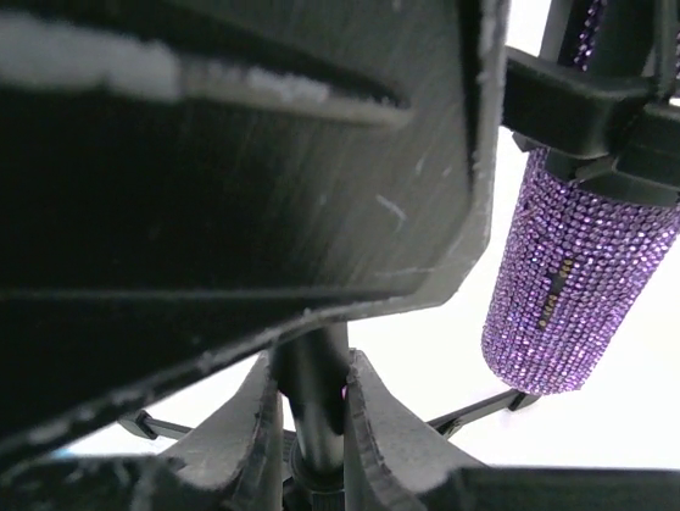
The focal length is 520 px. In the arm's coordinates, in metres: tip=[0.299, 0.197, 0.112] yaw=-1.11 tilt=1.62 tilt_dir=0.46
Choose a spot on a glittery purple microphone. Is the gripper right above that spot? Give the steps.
Glittery purple microphone: pixel (589, 244)
Where the gripper would land: (348, 495)
Gap right in the image ≈ 0.066 m
Gap up in the image ≈ -0.004 m
Image right, in the arm's axes = (cos(yaw), sin(yaw)) = (cos(-1.11), sin(-1.11)) = (0.445, -0.896)
Image up, in the arm's axes = (-sin(yaw), cos(yaw)) = (0.896, 0.445)
Move = gap right × image right + gap up × image up = 0.066 × (0.445, -0.896) + (-0.004) × (0.896, 0.445) = (0.026, -0.061) m
Target = tip + move = (0.299, 0.197) + (0.026, -0.061) = (0.325, 0.136) m
Distance to move = √(0.026² + (-0.061)²) = 0.066 m
Lined up (within 0.02 m)? 0.066 ≥ 0.02, so no
